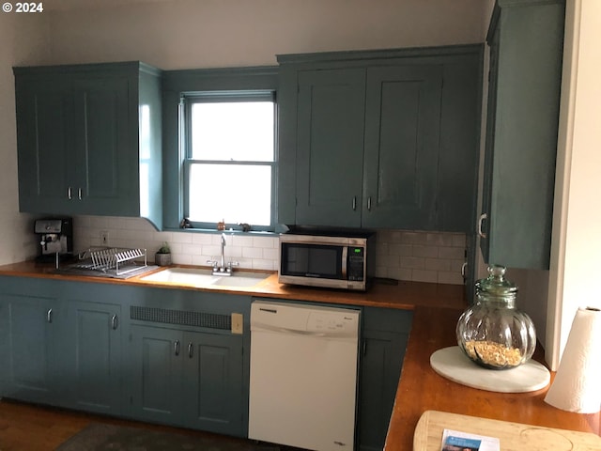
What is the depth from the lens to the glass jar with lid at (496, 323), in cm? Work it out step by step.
Edge pixels: (496, 264), (496, 369)
Physical size parallel to the image plane ≈ 36.8 cm
Size in the image = 369 − 264 = 105 px
Focal length ≈ 490 px
Depth = focal length × physical size ÷ size in the image = 490 × 36.8 ÷ 105 = 171.7 cm
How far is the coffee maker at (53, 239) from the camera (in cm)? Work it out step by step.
Edge pixels: (53, 217), (53, 256)
Physical size parallel to the image plane ≈ 29.5 cm
Size in the image = 256 − 217 = 39 px
Depth = focal length × physical size ÷ size in the image = 490 × 29.5 ÷ 39 = 370.6 cm
